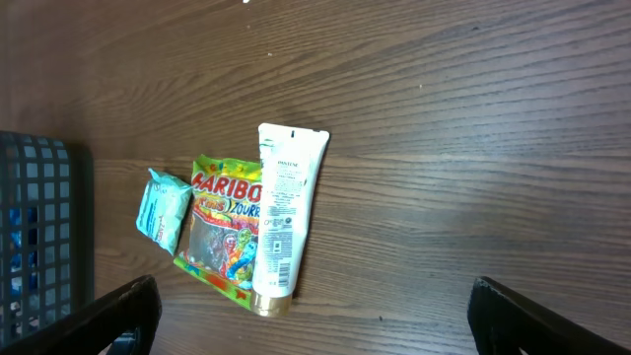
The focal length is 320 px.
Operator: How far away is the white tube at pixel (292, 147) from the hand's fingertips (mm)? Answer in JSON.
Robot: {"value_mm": 265}
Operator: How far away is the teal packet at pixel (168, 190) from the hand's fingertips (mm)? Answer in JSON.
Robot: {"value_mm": 408}
